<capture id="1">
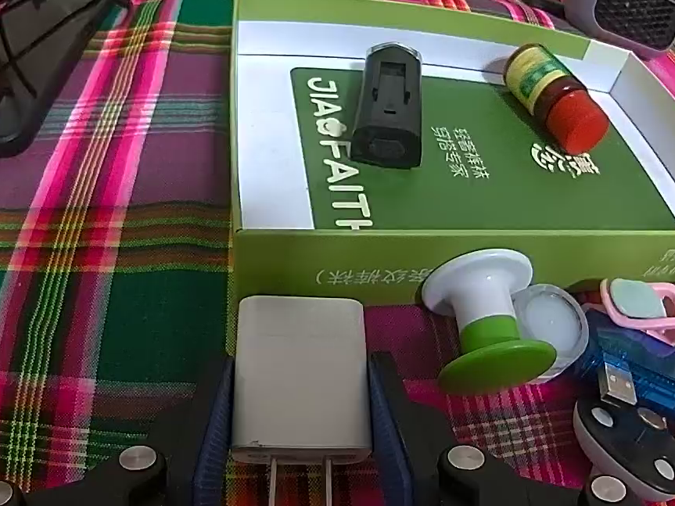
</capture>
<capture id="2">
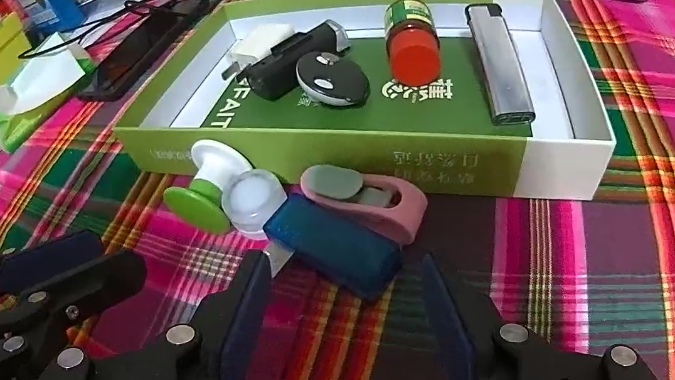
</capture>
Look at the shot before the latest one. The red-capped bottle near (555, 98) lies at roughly 19 cm from the camera.
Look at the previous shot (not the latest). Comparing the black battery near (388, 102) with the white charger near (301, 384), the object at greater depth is the black battery.
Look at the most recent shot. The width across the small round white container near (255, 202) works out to 3 cm.
